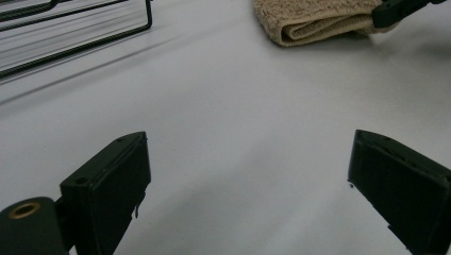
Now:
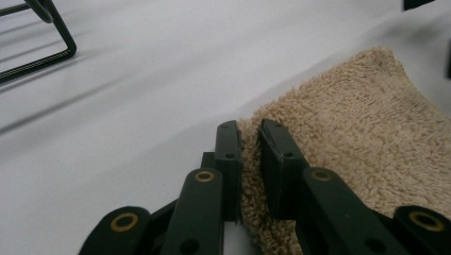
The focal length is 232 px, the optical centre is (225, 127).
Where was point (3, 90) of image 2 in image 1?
[117, 43]
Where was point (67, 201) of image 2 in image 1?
[160, 85]
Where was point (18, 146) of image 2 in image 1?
[130, 65]
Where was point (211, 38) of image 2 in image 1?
[223, 19]
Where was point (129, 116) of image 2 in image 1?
[184, 52]
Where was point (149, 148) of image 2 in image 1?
[198, 65]
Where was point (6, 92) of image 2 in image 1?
[118, 44]
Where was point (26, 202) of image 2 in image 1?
[140, 85]
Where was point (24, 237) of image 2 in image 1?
[143, 97]
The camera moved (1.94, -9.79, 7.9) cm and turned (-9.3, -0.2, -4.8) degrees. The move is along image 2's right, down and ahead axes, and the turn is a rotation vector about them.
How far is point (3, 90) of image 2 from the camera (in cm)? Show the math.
Match in image 1: (117, 43)
Lens distortion: small
With the camera's turn undone = (117, 43) rotated by (9.3, 0.2, 4.8) degrees = (119, -12)
Disparity in x = 119 − 3 = 116 px
Pixels from centre = 119 − 225 = -106 px
Depth = (focal length × move right − pixels from centre × move ahead) / disparity = (232 × 1.94 − (-106) × 7.9) / 116 = (450.08 − (-837.4)) / 116 = 1287.48 / 116 = 11.1 cm
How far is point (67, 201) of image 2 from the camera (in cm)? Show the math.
Match in image 1: (160, 85)
Lens distortion: small
With the camera's turn undone = (160, 85) rotated by (9.3, 0.2, 4.8) degrees = (163, 39)
Disparity in y = 39 − 201 = -162 px
Pixels from centre = 39 − 127 = -88 px
Depth = (focal length × move down − pixels from centre × move ahead) / disparity = (232 × (-9.79) − (-88) × 7.9) / (-162) = (-2271.28 − (-695.2)) / (-162) = -1576.08 / (-162) = 9.7 cm
